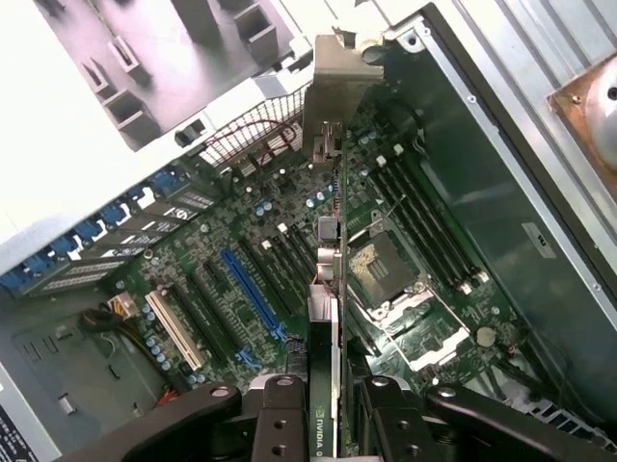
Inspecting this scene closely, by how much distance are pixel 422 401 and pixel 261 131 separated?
0.889 feet

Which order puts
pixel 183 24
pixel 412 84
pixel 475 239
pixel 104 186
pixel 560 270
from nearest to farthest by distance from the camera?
pixel 104 186 → pixel 560 270 → pixel 412 84 → pixel 475 239 → pixel 183 24

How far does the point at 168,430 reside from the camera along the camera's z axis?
0.268 ft

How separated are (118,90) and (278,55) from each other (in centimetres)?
16.9

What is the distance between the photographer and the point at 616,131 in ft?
1.22

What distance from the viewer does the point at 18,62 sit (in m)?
0.40

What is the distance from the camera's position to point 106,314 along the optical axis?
33.3 centimetres

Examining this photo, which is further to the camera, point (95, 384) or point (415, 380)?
point (415, 380)

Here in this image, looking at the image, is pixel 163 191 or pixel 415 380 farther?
pixel 415 380

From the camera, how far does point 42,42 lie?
399 millimetres

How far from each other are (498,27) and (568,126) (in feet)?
0.43

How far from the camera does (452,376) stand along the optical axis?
1.225 feet

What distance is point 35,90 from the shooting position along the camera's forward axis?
1.301 ft

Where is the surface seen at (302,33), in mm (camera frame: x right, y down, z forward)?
(-6, -215, 400)

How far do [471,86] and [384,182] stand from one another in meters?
0.15

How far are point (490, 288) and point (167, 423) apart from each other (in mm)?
361

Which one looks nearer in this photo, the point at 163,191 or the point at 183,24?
the point at 163,191

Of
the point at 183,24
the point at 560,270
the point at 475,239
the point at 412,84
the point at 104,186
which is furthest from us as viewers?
the point at 183,24

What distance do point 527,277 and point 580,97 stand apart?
0.743 feet

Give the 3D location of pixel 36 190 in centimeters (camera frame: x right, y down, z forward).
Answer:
(-28.3, -4.7, 39.1)

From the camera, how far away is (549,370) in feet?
1.24

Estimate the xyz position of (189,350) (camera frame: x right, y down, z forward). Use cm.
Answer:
(-11.3, 11.0, 36.1)

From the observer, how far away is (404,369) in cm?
37.2
